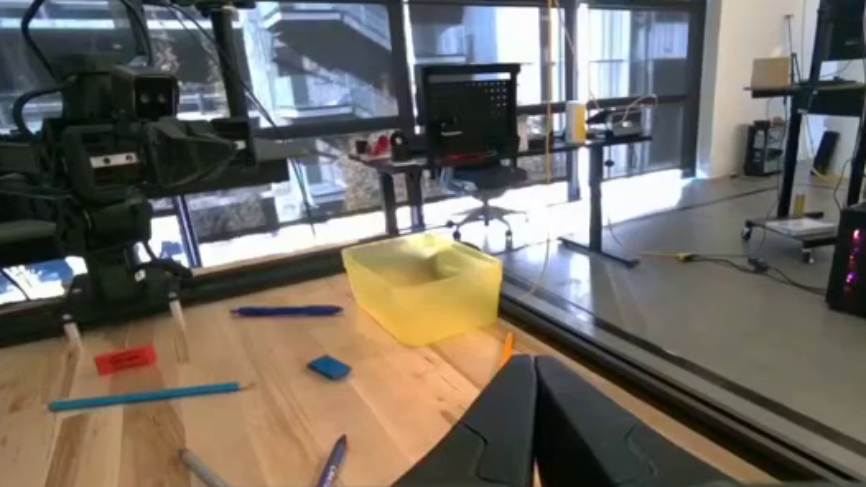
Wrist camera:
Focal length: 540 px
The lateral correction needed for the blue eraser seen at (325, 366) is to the left.
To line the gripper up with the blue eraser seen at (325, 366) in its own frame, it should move 16.6 cm to the left and 19.4 cm down.
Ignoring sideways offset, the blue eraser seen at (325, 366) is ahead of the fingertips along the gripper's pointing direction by 35.1 cm.
